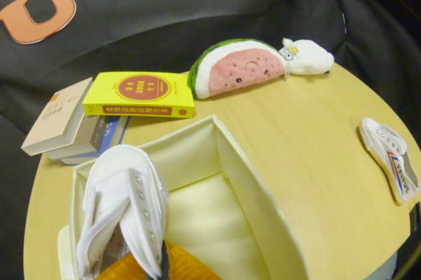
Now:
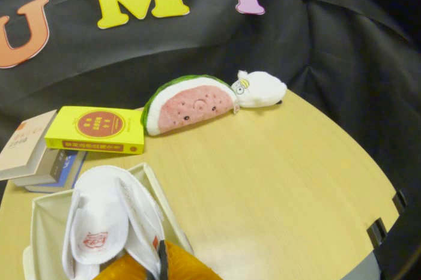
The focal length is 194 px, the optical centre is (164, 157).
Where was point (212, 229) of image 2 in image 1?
[275, 201]
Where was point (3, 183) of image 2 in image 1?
[37, 157]
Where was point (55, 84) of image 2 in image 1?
[89, 54]
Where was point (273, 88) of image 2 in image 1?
[321, 57]
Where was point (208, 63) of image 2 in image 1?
[248, 32]
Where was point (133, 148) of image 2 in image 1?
[182, 112]
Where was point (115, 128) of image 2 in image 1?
[161, 91]
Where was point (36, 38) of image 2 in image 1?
[62, 12]
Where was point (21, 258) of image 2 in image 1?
[53, 238]
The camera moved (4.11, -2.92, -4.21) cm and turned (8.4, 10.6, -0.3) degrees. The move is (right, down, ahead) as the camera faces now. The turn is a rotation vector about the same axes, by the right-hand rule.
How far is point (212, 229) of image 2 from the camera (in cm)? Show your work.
Same point in image 1: (275, 201)
Lens distortion: too large to triangulate
Estimated depth ≈ 33.3 cm
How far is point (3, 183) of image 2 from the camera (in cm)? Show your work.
Same point in image 1: (37, 157)
Lens distortion: too large to triangulate
Estimated depth ≈ 70.6 cm
